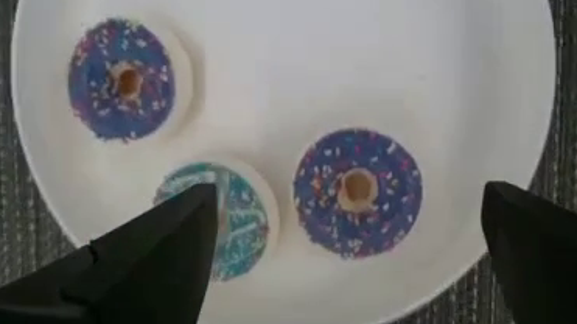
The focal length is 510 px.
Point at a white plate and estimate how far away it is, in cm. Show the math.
Pixel: (461, 38)
Opposite edges: (11, 88), (554, 88)
Apparent size = 554 - 11 = 543 px
Real size ~ 19.6 cm
Distance from the camera = focal length * real size / apparent size = 510 * 19.6 / 543 = 18.4 cm
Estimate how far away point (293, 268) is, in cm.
19.3
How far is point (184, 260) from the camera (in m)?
0.087
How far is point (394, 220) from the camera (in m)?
0.178
